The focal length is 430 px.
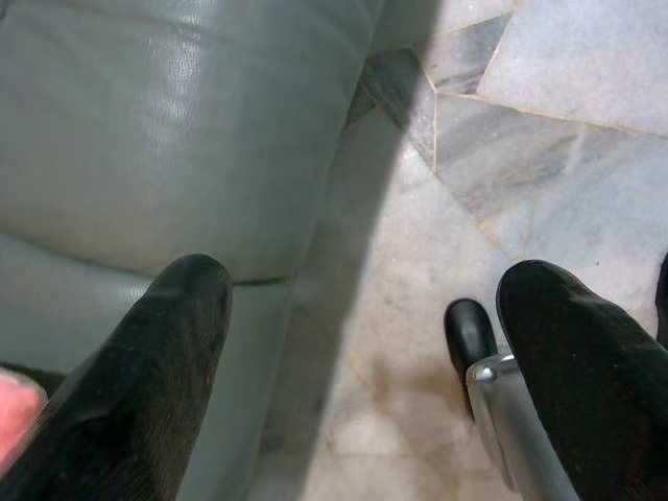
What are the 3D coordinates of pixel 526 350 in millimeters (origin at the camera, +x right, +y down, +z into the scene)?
(40, 21, 89)

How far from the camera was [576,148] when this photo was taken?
0.604 m

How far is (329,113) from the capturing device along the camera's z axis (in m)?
0.344

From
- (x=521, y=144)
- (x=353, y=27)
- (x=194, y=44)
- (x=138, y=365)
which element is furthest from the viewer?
(x=521, y=144)

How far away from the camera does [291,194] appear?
0.331 metres

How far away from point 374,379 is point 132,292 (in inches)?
18.91

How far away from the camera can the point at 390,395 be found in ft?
2.224

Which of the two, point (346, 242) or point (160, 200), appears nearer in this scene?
point (160, 200)

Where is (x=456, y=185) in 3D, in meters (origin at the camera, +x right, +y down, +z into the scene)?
(0.182, -0.096, 0.638)

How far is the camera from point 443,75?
63.2cm

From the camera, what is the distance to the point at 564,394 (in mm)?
76

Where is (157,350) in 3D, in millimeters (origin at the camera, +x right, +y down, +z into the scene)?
(-27, 15, 66)

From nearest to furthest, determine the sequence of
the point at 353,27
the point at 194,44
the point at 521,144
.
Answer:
1. the point at 194,44
2. the point at 353,27
3. the point at 521,144

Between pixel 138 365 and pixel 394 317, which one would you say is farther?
pixel 394 317

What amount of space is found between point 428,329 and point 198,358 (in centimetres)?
61.2

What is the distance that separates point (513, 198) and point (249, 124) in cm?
46.3

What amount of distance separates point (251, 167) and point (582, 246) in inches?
20.58

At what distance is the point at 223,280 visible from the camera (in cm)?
9.9

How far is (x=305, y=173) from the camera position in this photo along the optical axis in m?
0.339

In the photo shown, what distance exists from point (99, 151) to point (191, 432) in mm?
252

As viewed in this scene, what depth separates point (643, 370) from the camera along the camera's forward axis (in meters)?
0.061

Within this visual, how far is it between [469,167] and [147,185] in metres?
0.487

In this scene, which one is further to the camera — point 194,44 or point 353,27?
point 353,27
